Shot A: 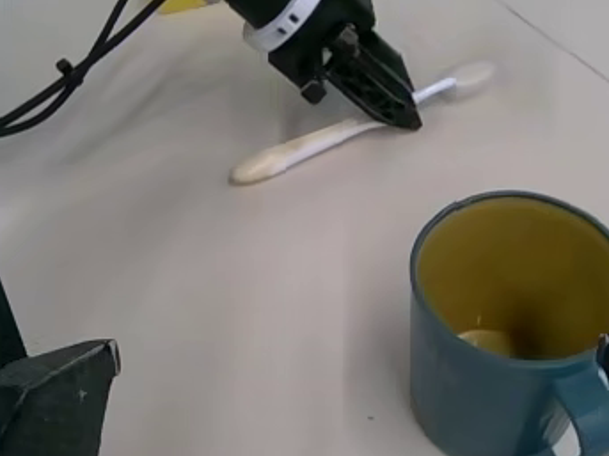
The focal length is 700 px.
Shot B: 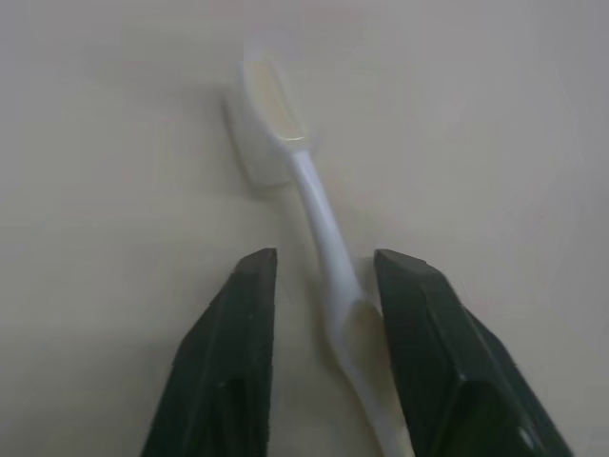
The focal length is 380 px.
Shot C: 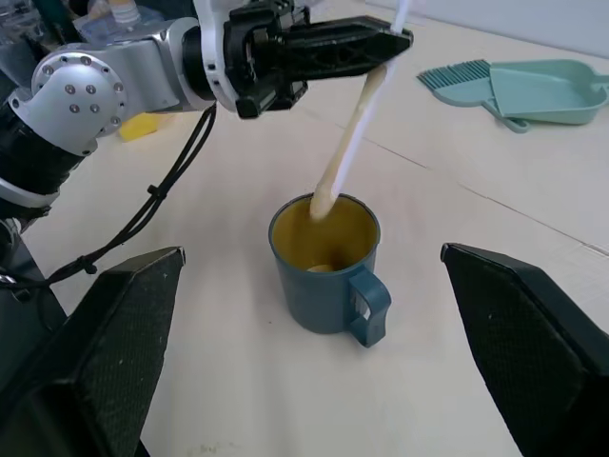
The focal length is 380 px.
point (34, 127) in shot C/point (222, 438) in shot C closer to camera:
Point (34, 127) in shot C.
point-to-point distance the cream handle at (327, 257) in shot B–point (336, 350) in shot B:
2cm.
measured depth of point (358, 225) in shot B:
10cm.
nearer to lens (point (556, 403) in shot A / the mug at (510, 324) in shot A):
Point (556, 403) in shot A.
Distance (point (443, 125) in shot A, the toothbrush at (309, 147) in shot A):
9cm.
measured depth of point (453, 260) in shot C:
10cm.
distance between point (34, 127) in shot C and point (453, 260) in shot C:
26cm.
